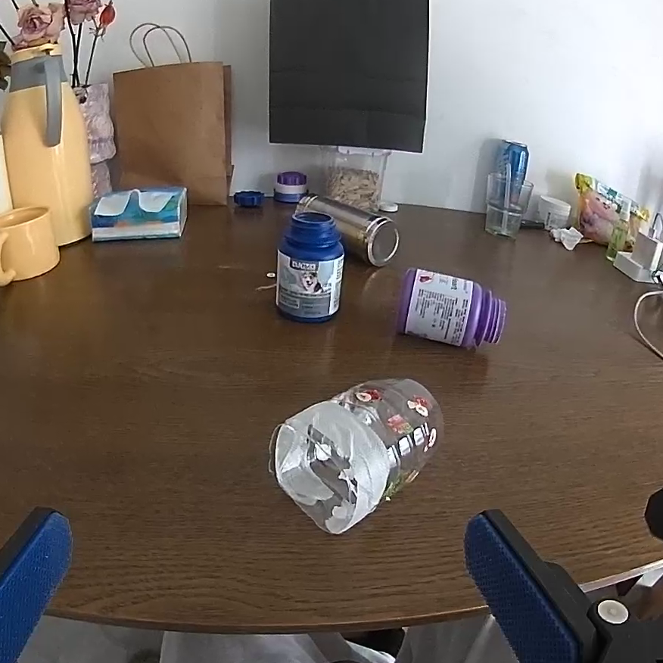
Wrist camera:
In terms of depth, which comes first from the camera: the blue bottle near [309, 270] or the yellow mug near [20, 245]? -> the blue bottle
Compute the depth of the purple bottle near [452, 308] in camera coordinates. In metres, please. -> 0.386 metres
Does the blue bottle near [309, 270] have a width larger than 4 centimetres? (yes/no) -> yes
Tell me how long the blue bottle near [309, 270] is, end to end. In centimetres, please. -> 10.5 centimetres
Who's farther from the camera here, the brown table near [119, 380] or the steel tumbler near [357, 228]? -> the steel tumbler
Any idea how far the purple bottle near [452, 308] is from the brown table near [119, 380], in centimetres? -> 29.2 centimetres
